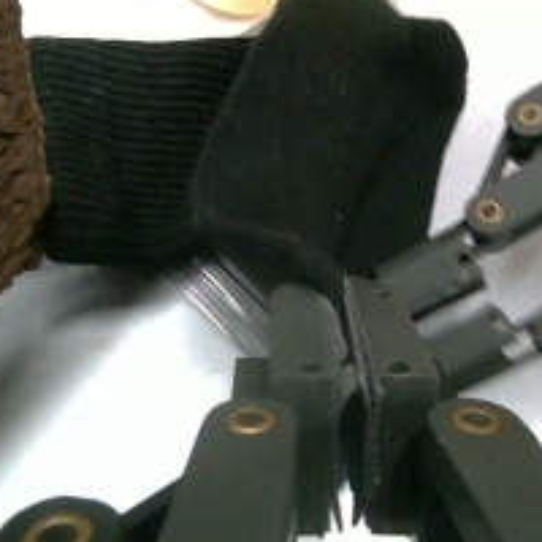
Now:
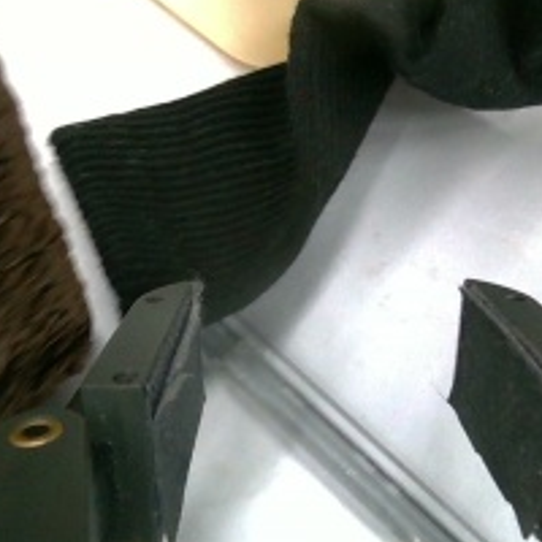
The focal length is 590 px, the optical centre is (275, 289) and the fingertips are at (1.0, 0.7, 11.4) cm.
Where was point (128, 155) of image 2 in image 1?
[94, 84]
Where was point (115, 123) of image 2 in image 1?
[89, 48]
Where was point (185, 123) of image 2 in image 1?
[156, 67]
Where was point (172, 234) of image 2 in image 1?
[115, 173]
